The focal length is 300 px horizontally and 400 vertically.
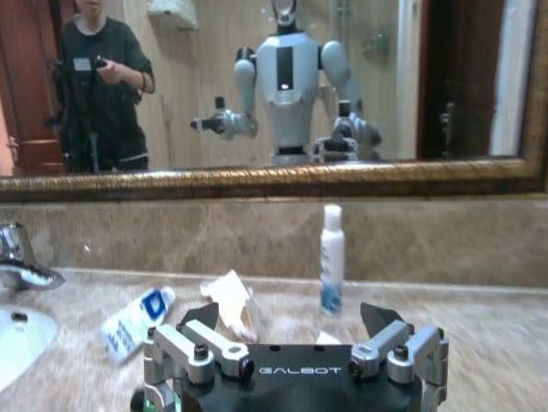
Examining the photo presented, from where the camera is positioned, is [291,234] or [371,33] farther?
[371,33]

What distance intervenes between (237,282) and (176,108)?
2352 millimetres

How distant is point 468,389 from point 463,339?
83mm

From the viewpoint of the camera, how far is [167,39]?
2.539 metres

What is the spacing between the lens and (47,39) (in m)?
2.036

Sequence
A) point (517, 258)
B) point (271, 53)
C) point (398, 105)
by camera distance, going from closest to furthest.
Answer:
point (517, 258) → point (271, 53) → point (398, 105)

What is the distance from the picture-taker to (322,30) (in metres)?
2.617

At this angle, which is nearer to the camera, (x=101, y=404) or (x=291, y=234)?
(x=101, y=404)

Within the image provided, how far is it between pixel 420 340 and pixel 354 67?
2.667 meters

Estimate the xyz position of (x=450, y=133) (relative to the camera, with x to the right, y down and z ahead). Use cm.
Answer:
(80.9, -24.9, 136.4)

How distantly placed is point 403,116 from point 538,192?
143.0 centimetres

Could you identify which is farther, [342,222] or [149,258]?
[149,258]

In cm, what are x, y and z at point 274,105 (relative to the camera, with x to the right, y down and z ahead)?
(0.1, -32.7, 129.9)

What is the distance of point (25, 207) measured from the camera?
0.772m

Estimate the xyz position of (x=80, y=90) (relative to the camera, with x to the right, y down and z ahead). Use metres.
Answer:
(-1.010, -0.451, 1.553)

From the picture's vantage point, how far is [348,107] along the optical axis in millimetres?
1202

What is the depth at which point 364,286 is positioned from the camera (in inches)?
22.21

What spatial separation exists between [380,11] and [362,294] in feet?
8.151

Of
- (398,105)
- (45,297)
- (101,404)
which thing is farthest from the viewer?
(398,105)

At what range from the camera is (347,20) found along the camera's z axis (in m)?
2.609

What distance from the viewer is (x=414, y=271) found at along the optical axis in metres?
0.549

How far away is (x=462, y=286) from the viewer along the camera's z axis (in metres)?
0.531

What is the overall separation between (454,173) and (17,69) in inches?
108.45
